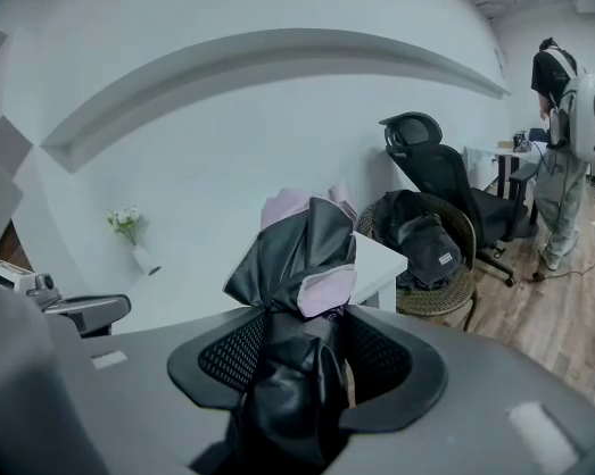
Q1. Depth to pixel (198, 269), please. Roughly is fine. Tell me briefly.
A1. 0.56 metres from the camera.

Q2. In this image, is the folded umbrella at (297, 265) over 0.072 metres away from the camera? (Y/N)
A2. Y.

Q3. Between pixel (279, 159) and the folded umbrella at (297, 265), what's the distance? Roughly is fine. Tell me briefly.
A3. Roughly 0.70 metres.

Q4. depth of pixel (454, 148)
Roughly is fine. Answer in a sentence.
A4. I'd say 1.04 metres.

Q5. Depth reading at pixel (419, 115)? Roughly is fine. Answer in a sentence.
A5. It's 0.44 metres away.

